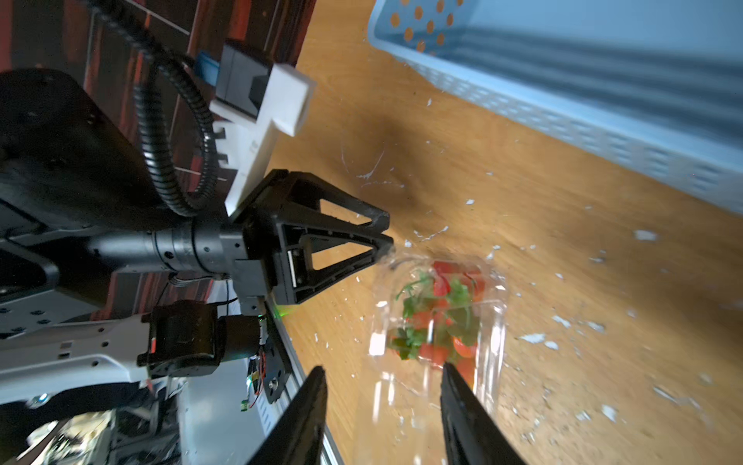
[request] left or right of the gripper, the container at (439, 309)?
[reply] right
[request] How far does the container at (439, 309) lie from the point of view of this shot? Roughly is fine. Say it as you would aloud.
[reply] nineteen centimetres
